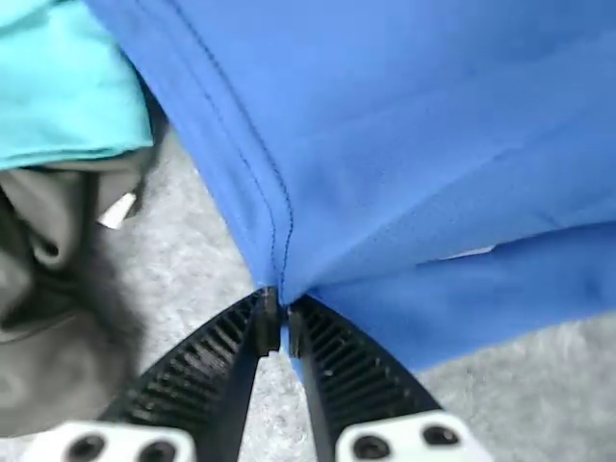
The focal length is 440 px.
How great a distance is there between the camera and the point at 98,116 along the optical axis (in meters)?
0.13

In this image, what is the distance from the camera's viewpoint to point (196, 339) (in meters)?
0.10

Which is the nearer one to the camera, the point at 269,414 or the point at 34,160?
the point at 34,160

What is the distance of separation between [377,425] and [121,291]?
0.382 ft

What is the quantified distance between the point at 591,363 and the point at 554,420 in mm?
22

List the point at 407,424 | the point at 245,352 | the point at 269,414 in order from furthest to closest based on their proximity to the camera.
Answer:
the point at 269,414 → the point at 245,352 → the point at 407,424

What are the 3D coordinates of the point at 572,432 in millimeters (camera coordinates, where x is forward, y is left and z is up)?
(141, -88, -66)

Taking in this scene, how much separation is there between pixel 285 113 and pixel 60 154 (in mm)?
68

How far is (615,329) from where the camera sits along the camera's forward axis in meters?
0.13

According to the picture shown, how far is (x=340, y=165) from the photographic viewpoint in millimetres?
128

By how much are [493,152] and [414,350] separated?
0.06m

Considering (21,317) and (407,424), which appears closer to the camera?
(407,424)

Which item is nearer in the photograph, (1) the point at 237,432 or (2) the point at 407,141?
(1) the point at 237,432

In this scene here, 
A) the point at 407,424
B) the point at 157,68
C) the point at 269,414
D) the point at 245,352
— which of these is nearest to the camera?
the point at 407,424

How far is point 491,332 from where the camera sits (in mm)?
129

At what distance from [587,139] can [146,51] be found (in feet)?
0.41

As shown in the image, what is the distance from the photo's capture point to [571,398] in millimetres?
138

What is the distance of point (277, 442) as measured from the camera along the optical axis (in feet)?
0.53

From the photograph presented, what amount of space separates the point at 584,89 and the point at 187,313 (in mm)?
141

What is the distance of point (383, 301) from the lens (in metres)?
0.13

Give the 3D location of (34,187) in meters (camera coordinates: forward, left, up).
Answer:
(0.133, 0.080, 0.012)

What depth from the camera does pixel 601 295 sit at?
125mm

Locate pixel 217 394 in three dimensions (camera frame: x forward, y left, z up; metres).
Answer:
(0.086, 0.016, -0.033)
